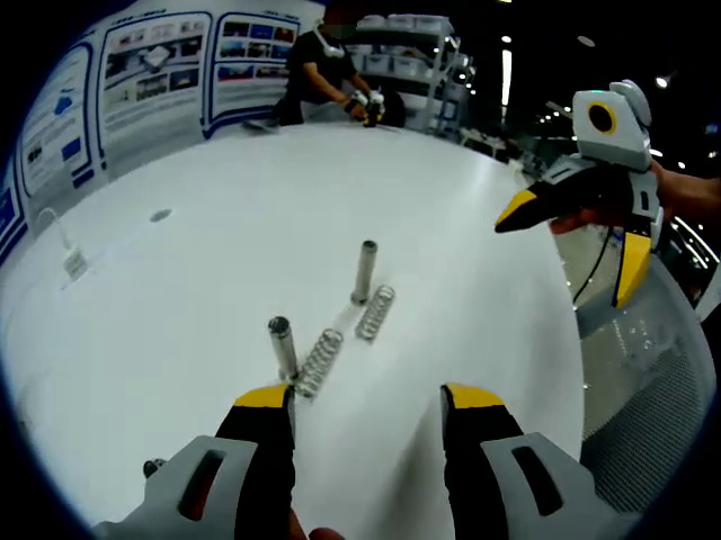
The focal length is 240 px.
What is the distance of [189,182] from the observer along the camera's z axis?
1.188ft

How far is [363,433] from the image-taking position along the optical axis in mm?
122

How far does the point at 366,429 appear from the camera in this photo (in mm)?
125

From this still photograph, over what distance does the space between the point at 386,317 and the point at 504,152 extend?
5.774 metres

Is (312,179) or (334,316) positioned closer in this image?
(334,316)

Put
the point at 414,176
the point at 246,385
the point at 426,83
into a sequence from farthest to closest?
1. the point at 426,83
2. the point at 414,176
3. the point at 246,385

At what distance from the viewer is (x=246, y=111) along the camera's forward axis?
1.635 metres

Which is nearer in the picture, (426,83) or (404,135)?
(404,135)

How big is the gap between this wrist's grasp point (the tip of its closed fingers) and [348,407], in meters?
0.034

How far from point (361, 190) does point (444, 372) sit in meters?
0.323

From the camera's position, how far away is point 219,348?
14.6 cm

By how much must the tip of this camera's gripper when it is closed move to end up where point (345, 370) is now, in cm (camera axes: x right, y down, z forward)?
(-1.6, 0.6, 3.8)

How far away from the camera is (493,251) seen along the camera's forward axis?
0.308 meters

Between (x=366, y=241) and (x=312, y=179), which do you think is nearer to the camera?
(x=366, y=241)

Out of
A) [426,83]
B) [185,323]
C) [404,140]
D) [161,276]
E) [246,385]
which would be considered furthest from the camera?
[426,83]

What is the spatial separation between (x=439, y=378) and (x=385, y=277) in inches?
4.35

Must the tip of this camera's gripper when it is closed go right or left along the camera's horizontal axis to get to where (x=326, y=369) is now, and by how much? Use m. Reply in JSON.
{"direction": "left", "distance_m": 0.029}

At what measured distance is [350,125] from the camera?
1.172 meters

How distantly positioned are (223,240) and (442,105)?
347.3 centimetres

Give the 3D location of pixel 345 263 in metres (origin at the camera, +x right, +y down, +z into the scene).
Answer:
(-0.019, -0.012, 0.238)

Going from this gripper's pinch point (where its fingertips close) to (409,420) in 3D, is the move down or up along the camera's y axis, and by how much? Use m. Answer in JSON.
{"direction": "down", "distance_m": 0.034}

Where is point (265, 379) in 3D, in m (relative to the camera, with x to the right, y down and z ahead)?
(-0.065, 0.069, 0.138)

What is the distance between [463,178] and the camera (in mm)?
601

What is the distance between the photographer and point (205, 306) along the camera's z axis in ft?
0.558

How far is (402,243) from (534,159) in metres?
6.149

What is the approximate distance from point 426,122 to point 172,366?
2.358 meters

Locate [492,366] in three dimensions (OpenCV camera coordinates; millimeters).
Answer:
(106, 75, 168)
